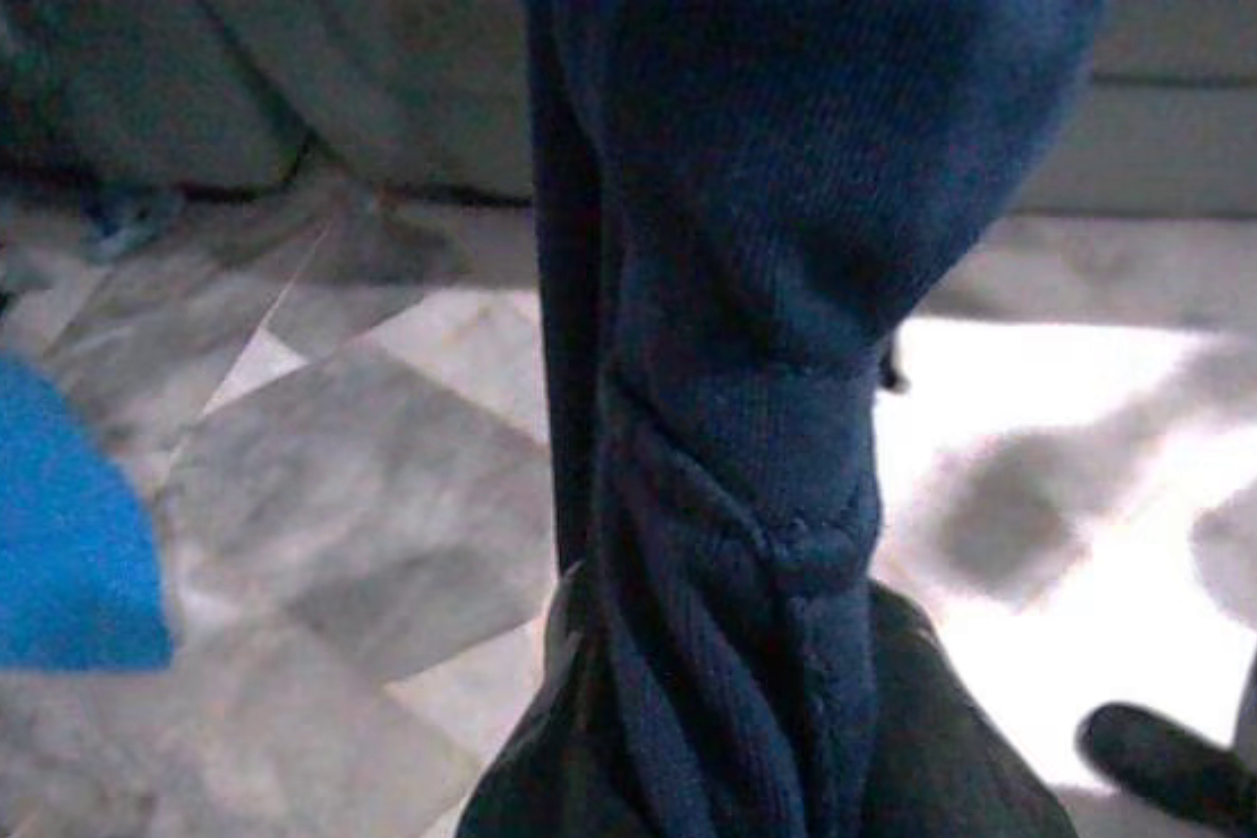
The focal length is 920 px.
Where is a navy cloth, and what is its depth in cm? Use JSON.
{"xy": [48, 576], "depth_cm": 83.9}
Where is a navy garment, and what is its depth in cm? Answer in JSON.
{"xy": [762, 170], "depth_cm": 5.6}
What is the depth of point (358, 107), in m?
0.957
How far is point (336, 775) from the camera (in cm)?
86.6
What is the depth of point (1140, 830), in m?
0.706
